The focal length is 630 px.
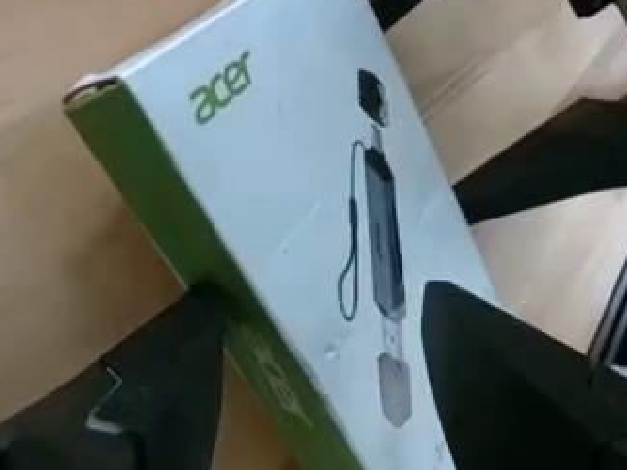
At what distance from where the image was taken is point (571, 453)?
65mm

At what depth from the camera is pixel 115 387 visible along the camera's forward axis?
6.8cm

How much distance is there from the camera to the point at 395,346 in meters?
0.129

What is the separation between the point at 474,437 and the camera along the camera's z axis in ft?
0.289

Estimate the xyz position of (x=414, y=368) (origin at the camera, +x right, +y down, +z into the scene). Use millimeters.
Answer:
(21, 28, 134)

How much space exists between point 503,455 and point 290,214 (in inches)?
1.89

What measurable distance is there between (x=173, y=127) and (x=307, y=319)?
0.129 ft

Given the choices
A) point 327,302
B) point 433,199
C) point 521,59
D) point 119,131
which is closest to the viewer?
point 119,131

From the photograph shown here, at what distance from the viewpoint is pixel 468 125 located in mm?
248

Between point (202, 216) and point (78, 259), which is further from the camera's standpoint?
point (78, 259)

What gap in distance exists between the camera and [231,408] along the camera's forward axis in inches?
5.78

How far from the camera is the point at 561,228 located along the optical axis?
0.311 metres

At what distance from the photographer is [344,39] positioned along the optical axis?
0.417 feet

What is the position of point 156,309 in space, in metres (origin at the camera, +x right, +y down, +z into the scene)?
(-0.034, 0.016, 0.136)

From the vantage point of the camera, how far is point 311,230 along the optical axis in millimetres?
110

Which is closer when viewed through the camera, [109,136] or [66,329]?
[109,136]

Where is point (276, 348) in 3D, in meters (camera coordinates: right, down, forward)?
(-0.006, 0.018, 0.103)

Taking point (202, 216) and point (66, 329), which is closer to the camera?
point (202, 216)

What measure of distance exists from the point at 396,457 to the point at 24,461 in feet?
0.318

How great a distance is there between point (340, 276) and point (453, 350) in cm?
2.8

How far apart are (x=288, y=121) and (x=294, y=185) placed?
0.011 meters

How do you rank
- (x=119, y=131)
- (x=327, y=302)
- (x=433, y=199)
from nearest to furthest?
1. (x=119, y=131)
2. (x=327, y=302)
3. (x=433, y=199)
